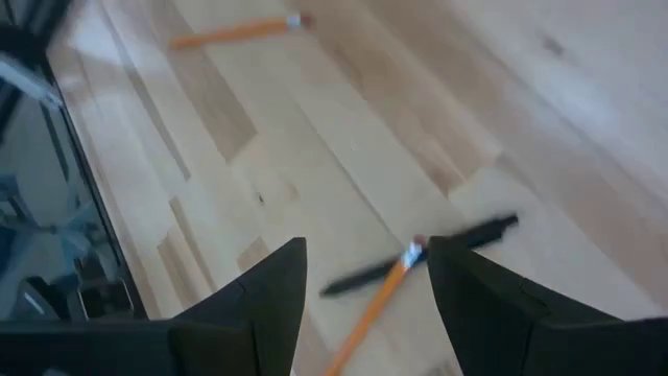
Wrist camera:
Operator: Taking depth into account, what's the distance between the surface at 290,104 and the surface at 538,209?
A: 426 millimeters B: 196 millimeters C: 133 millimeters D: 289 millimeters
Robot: B
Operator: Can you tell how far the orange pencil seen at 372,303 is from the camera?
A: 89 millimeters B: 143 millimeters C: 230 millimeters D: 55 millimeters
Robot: C
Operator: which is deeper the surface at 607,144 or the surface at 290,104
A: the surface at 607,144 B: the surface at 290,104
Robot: B
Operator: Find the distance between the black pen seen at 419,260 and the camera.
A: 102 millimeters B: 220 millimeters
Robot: B
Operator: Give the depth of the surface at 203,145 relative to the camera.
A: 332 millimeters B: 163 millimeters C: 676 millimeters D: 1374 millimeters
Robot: A
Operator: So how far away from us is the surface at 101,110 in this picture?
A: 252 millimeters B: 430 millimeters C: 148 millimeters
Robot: B
